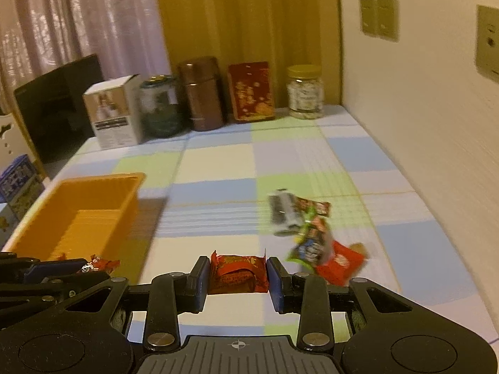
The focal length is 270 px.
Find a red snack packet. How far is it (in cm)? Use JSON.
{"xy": [239, 272], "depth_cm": 13.2}
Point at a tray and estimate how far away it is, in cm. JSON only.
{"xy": [97, 181], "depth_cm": 45.7}
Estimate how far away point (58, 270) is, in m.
0.16
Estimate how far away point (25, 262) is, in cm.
14.9
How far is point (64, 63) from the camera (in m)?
1.30
